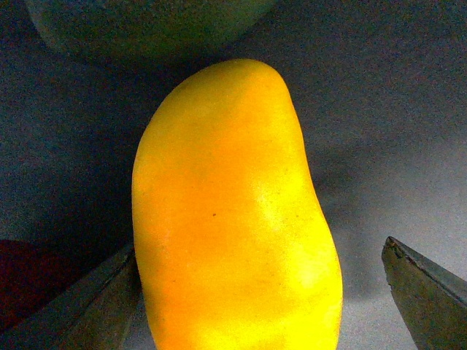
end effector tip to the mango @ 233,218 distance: 3.3 centimeters
